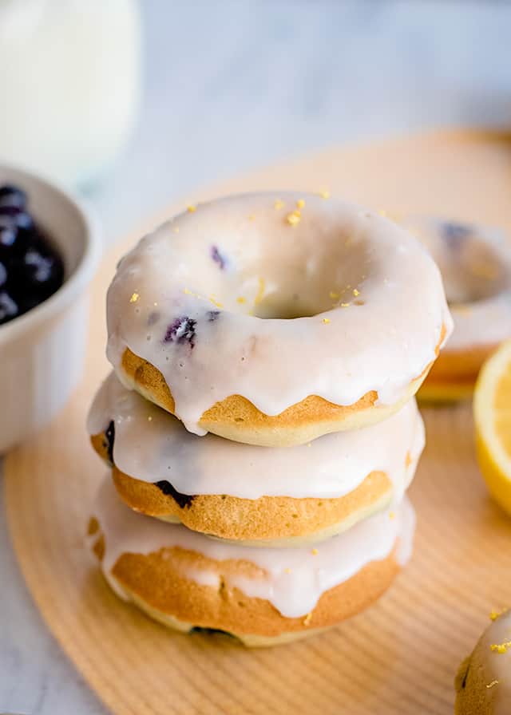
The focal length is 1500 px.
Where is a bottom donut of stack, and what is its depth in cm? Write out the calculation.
Pixel: (247, 574)
Edges: (103, 566), (393, 578)
Size in pixels = sqrt((393 - 103)^2 + (578 - 566)^2) = 290 px
Actual size ≈ 7.0 cm
Distance = focal length * actual size / size in pixels = 1500 * 7.0 / 290 = 36.2 cm
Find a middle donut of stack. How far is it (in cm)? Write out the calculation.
Pixel: (253, 472)
Edges: (97, 452), (406, 486)
Size in pixels = sqrt((406 - 97)^2 + (486 - 452)^2) = 311 px
Actual size ≈ 7.2 cm
Distance = focal length * actual size / size in pixels = 1500 * 7.2 / 311 = 34.7 cm
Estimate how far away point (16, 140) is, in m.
0.503
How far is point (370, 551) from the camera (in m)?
0.369
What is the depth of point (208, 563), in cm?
35.8
